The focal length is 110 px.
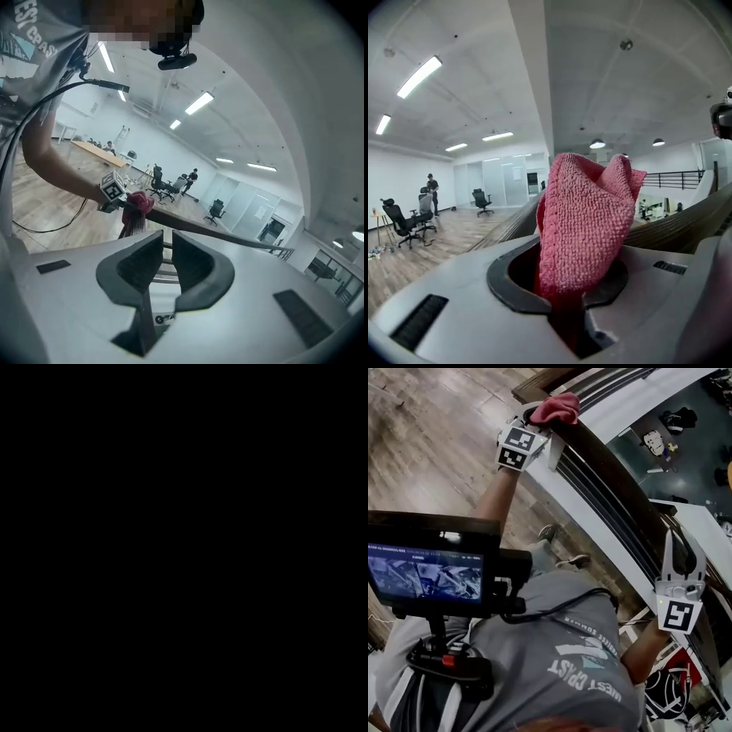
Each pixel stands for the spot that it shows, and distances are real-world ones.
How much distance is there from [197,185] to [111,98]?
7544 millimetres

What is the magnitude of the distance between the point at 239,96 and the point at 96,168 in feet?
15.527

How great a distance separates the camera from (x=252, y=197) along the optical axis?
4565 mm

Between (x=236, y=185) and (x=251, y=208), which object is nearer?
(x=251, y=208)

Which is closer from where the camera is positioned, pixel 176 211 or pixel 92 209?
pixel 92 209

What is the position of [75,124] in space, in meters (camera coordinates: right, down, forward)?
(-4.787, -2.640, 3.115)

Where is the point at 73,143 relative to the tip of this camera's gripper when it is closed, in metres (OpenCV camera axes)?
(-2.056, -0.810, 1.294)

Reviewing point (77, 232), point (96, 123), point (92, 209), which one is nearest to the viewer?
point (77, 232)

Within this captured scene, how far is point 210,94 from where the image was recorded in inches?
69.24

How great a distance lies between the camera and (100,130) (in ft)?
14.962

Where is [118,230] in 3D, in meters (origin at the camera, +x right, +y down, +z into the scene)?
(-0.976, 0.774, 1.420)

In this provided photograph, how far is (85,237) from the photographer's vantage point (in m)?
0.941

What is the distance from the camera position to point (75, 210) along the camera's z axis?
113.0 centimetres

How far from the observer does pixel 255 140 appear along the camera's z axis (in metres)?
3.659

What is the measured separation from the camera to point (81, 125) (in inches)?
138.67

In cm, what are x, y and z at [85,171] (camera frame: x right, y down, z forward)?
(-261.9, -27.6, 223.1)

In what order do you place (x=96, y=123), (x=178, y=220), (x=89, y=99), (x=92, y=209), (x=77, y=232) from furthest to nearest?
1. (x=96, y=123)
2. (x=89, y=99)
3. (x=92, y=209)
4. (x=77, y=232)
5. (x=178, y=220)

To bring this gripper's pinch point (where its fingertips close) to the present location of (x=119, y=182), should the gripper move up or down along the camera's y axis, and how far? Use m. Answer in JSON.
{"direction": "up", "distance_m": 0.049}

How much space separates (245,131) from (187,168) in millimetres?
3917

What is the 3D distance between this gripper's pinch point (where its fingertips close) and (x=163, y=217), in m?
0.528

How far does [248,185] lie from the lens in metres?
4.998

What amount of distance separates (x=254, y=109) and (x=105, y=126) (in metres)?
6.703

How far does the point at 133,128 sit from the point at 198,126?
353.9 cm

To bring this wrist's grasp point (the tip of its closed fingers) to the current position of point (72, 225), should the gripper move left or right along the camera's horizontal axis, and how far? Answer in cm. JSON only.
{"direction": "left", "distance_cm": 138.6}

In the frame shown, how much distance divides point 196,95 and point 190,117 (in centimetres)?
147.2

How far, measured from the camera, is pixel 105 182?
30.9 centimetres
